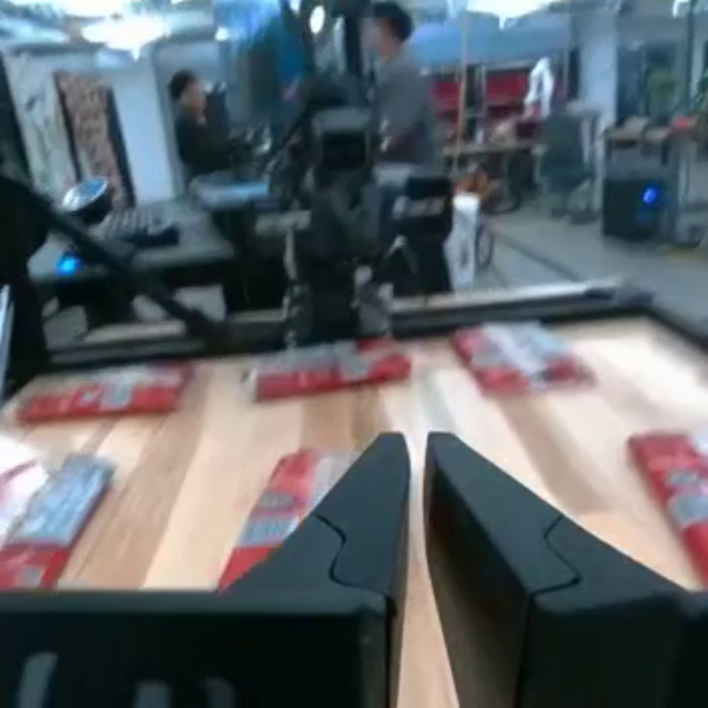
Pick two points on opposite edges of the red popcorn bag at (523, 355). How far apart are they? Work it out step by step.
Real size ≈ 11.1 cm
Edges: (465, 363), (570, 349)
Apparent size = √((570 − 465)² + (363 − 349)²) = 106 px
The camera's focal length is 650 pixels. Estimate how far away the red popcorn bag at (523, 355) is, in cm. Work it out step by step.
Depth = focal length × real size ÷ apparent size = 650 × 11.1 ÷ 106 = 68.1 cm
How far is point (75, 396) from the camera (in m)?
0.66
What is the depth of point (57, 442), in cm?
59.0
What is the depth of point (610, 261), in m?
4.32
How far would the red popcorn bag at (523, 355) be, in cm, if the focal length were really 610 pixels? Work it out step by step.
Depth = focal length × real size ÷ apparent size = 610 × 11.1 ÷ 106 = 63.9 cm
